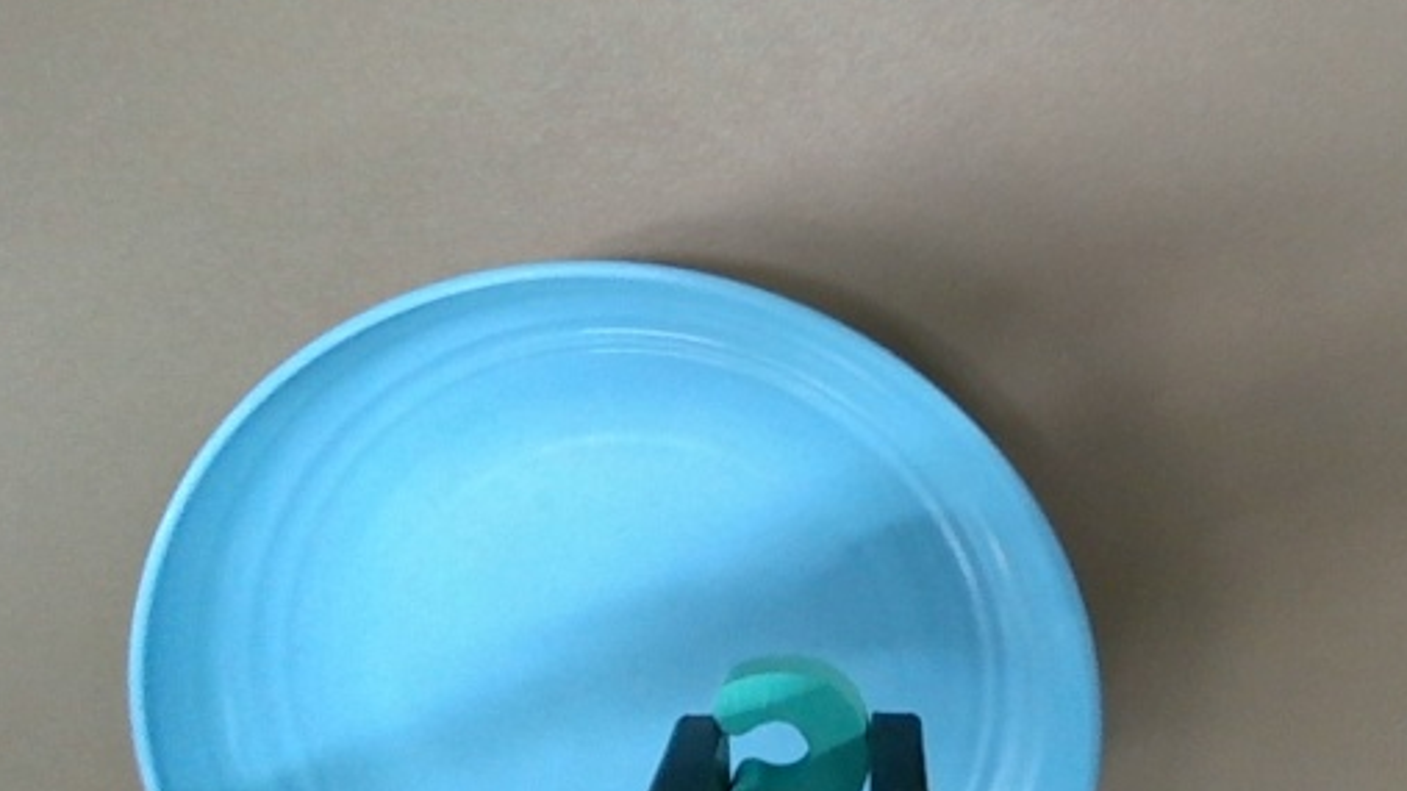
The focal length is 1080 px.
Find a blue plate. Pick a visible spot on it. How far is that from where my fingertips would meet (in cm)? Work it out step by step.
Where the fingertips would meet: at (795, 777), depth ~ 16.4 cm
Blue plate: at (487, 539), depth ~ 23.1 cm
Ahead = object depth - fingertip depth = 23.1 - 16.4 = 6.7 cm
Right of the fingertips ~ -7.1 cm
Down from the fingertips ~ -2.6 cm
Total distance = sqrt(ahead**2 + right**2 + down**2) = sqrt(6.7**2 + (-7.1)**2 + (-2.6)**2) = 10.1 cm
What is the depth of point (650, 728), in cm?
24.0
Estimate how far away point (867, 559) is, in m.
0.229
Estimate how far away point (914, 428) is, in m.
0.213
